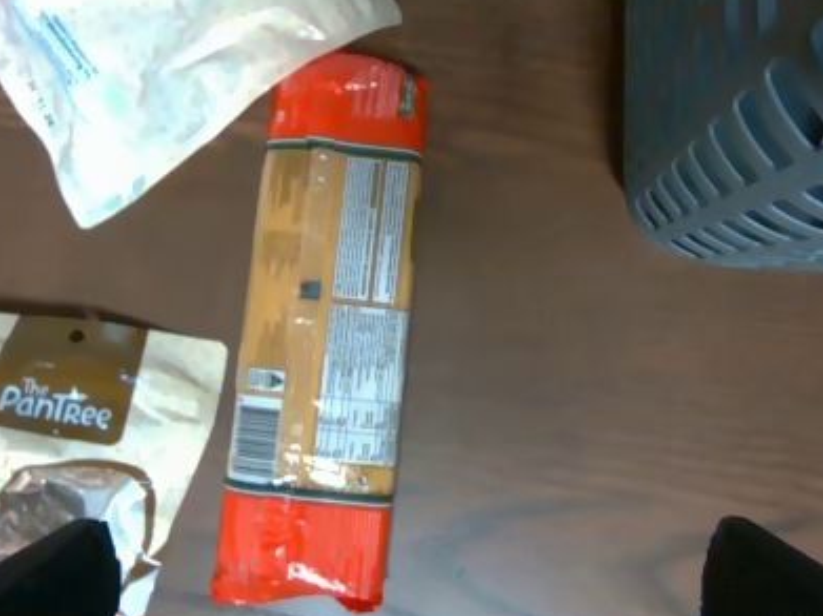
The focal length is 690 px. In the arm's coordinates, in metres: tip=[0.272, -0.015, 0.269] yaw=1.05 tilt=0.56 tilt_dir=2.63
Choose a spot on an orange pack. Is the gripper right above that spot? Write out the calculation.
Orange pack: at (312, 461)
Where the gripper would land: (391, 435)
Offset right in the picture ≈ -0.040 m
Offset up in the picture ≈ -0.013 m
Picture right, in the arm's axes = (cos(yaw), sin(yaw)) = (cos(1.05), sin(1.05)) = (0.498, 0.867)
Picture up, in the arm's axes = (-sin(yaw), cos(yaw)) = (-0.867, 0.498)
Move = offset right × picture right + offset up × picture up = -0.040 × (0.498, 0.867) + (-0.013) × (-0.867, 0.498) = (-0.009, -0.041) m
Target = tip + move = (0.272, -0.015) + (-0.009, -0.041) = (0.263, -0.056) m
Distance to move = √((-0.009)² + (-0.041)²) = 0.042 m
Lined up (within 0.02 m)? 0.042 ≥ 0.02, so no
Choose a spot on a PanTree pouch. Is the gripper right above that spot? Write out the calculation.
PanTree pouch: at (70, 400)
Where the gripper would land: (391, 435)
Offset right in the picture ≈ -0.163 m
Offset up in the picture ≈ 0.017 m
Picture right, in the arm's axes = (cos(yaw), sin(yaw)) = (cos(1.05), sin(1.05)) = (0.498, 0.867)
Picture up, in the arm's axes = (-sin(yaw), cos(yaw)) = (-0.867, 0.498)
Move = offset right × picture right + offset up × picture up = -0.163 × (0.498, 0.867) + 0.017 × (-0.867, 0.498) = (-0.096, -0.133) m
Target = tip + move = (0.272, -0.015) + (-0.096, -0.133) = (0.176, -0.148) m
Distance to move = √((-0.096)² + (-0.133)²) = 0.164 m
Lined up (within 0.02 m)? 0.164 ≥ 0.02, so no
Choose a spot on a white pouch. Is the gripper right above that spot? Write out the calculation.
White pouch: at (144, 34)
Where the gripper would land: (391, 435)
Offset right in the picture ≈ -0.131 m
Offset up in the picture ≈ 0.207 m
Picture right, in the arm's axes = (cos(yaw), sin(yaw)) = (cos(1.05), sin(1.05)) = (0.498, 0.867)
Picture up, in the arm's axes = (-sin(yaw), cos(yaw)) = (-0.867, 0.498)
Move = offset right × picture right + offset up × picture up = -0.131 × (0.498, 0.867) + 0.207 × (-0.867, 0.498) = (-0.245, -0.010) m
Target = tip + move = (0.272, -0.015) + (-0.245, -0.010) = (0.027, -0.025) m
Distance to move = √((-0.245)² + (-0.010)²) = 0.245 m
Lined up (within 0.02 m)? 0.245 ≥ 0.02, so no
